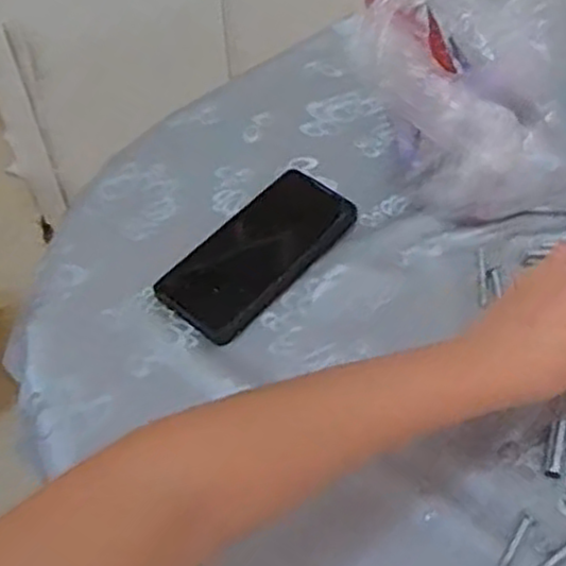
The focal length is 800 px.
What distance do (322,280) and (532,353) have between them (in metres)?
0.199

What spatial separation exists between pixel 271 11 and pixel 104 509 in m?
1.240

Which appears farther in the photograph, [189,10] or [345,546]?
[189,10]

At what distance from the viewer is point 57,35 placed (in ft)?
4.490

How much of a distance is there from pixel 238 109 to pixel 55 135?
87.5cm

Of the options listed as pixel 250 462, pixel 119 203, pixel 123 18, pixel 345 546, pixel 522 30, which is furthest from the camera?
pixel 123 18

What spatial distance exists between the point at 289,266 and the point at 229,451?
26.9 centimetres

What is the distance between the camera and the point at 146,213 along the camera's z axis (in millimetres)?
675

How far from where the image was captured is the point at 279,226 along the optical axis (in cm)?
65.2

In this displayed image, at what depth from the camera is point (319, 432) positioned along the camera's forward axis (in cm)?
40.2

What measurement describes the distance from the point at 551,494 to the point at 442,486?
69mm

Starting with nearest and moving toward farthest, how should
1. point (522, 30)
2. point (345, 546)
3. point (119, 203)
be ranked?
point (345, 546), point (522, 30), point (119, 203)

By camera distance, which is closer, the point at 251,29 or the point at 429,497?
the point at 429,497

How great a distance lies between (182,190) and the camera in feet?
2.274

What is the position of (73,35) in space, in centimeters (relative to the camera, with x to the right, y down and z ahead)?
(-36.1, -42.7, 137.7)

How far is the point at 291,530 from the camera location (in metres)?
0.506

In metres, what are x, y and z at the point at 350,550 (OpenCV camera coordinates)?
(0.042, 0.164, 0.501)

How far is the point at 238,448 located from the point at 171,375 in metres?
0.205

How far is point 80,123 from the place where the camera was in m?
1.513

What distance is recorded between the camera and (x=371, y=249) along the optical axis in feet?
2.092

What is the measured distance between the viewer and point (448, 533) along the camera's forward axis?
0.504 m

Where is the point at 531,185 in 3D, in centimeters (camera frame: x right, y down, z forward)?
(19.0, -7.5, 60.2)

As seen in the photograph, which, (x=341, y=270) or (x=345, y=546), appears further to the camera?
(x=341, y=270)
